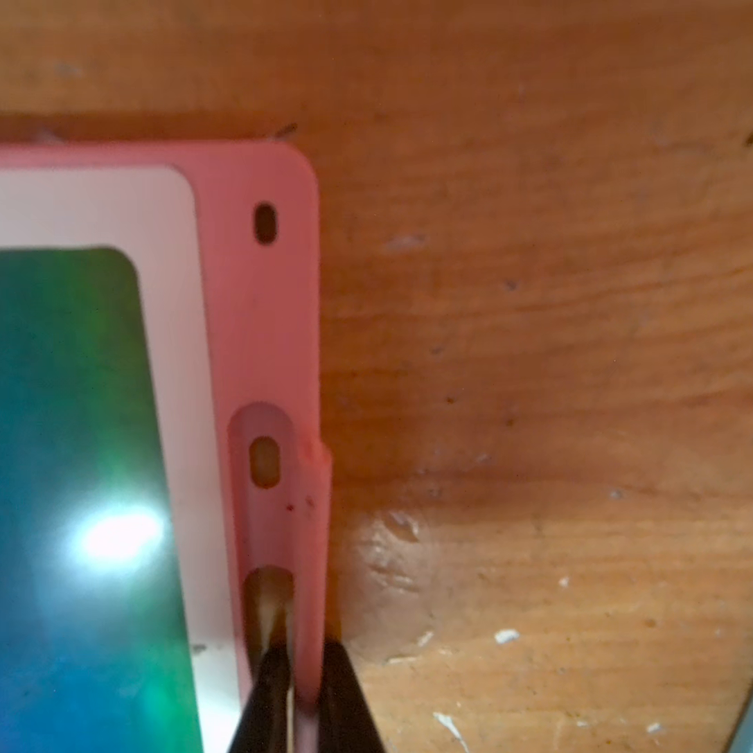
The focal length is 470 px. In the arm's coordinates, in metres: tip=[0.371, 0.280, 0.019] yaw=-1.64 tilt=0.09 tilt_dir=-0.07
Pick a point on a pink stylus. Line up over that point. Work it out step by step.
Pink stylus: pixel (312, 569)
Spot straight below the gripper: (310, 673)
Gap right in the image ≈ 0.000 m
Gap up in the image ≈ 0.027 m
Image right, in the arm's axes = (cos(yaw), sin(yaw)) = (cos(-1.64), sin(-1.64)) = (-0.069, -0.998)
Image up, in the arm's axes = (-sin(yaw), cos(yaw)) = (0.998, -0.069)
Move = gap right × image right + gap up × image up = 0.000 × (-0.069, -0.998) + 0.027 × (0.998, -0.069) = (0.027, -0.002) m
Target = tip + move = (0.371, 0.280) + (0.027, -0.002) = (0.398, 0.278) m
Length of the move = √(0.027² + (-0.002)²) = 0.027 m
Lined up already (within 0.02 m)? 0.027 ≥ 0.02, so no
